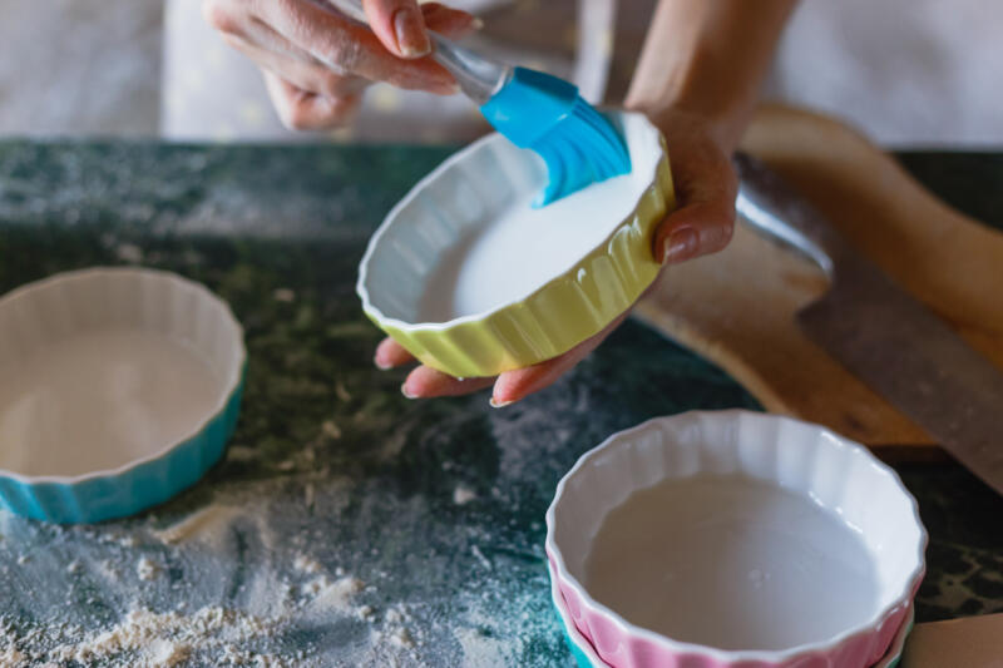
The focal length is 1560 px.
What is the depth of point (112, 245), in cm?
75.4
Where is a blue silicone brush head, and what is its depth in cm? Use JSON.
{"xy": [558, 132], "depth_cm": 57.5}
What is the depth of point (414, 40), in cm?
54.8
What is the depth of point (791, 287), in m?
0.716
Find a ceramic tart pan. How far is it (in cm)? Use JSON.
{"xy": [525, 258], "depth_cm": 58.1}
